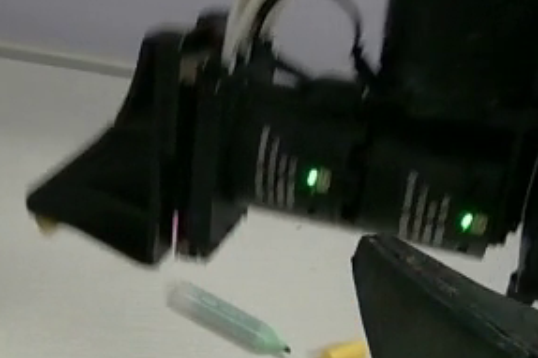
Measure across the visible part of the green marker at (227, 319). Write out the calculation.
True size: about 10.6 cm
Edges: (172, 290), (289, 353)
Size in pixels = sqrt((289 - 172)^2 + (353 - 290)^2) = 133 px
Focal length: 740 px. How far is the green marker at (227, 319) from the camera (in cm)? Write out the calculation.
Distance from the camera = focal length * true size / size in pixels = 740 * 10.6 / 133 = 59.0 cm
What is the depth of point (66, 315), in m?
0.546
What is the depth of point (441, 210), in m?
0.262
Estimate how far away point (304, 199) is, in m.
0.281
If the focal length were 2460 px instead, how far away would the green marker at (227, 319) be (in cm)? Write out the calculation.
Distance from the camera = focal length * true size / size in pixels = 2460 * 10.6 / 133 = 196.1 cm
